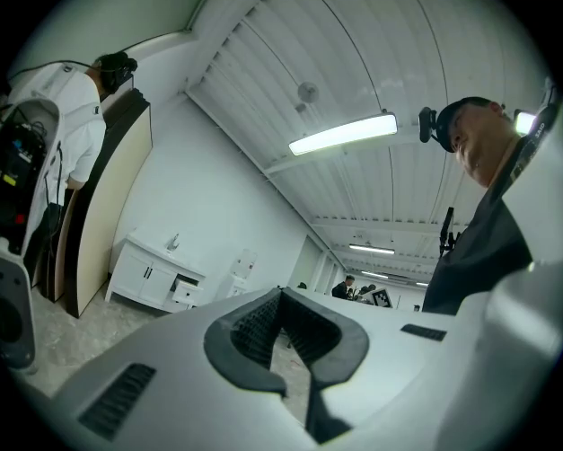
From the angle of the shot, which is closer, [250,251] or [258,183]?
[250,251]

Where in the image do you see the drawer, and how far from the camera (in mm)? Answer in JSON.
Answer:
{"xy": [185, 286], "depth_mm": 1212}

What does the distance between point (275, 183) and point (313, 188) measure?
31.81 inches

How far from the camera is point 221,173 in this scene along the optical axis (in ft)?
6.881

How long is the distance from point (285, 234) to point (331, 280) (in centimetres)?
332.4

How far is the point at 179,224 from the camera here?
1.682 meters

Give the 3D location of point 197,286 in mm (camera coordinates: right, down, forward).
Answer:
(-1075, 778, 1491)

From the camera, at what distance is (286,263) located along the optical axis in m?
3.454

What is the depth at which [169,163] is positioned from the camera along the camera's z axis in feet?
4.907

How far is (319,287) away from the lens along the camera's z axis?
4.915 meters

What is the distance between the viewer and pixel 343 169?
6.516 ft

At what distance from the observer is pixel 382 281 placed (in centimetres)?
461.3

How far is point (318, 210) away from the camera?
3440mm

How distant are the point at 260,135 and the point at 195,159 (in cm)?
113.5

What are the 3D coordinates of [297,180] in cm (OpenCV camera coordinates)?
(33.4, -93.8, 271.4)

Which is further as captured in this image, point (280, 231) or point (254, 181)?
point (280, 231)

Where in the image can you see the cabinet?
[145,274]

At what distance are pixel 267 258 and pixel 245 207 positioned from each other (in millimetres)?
1220
